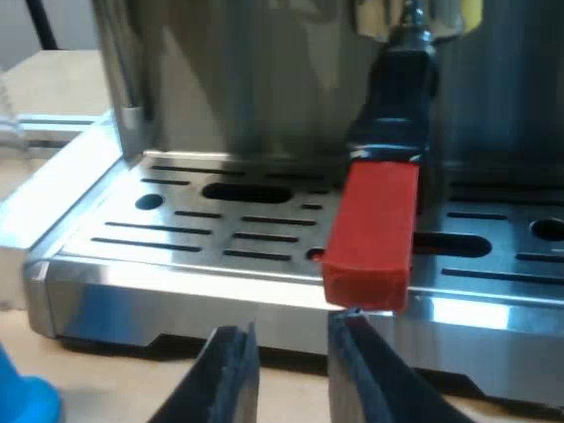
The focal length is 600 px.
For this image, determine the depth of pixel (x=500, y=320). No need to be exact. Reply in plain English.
Pixel (x=500, y=320) sits 258 millimeters from the camera.
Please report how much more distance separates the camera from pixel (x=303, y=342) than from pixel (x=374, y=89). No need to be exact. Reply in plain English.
Behind pixel (x=374, y=89), at a greater camera distance, sits pixel (x=303, y=342), by 81 millimeters.
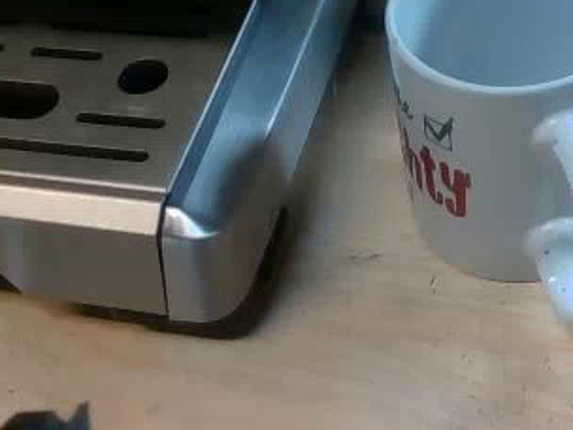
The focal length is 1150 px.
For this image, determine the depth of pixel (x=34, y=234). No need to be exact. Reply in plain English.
Pixel (x=34, y=234) sits 395 millimeters from the camera.
